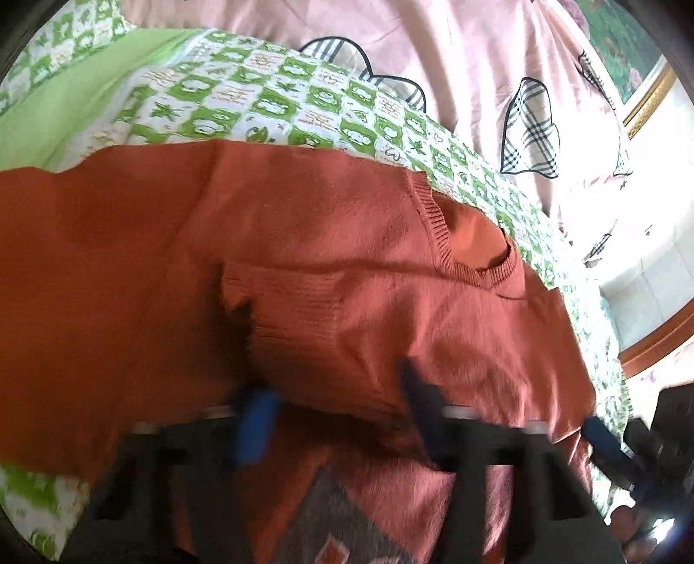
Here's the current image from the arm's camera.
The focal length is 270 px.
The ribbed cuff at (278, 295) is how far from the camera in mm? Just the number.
113
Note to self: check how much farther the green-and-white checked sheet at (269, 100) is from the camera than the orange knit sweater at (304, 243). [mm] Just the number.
49
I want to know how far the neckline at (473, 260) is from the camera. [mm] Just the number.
235
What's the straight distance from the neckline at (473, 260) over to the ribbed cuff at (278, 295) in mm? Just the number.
200
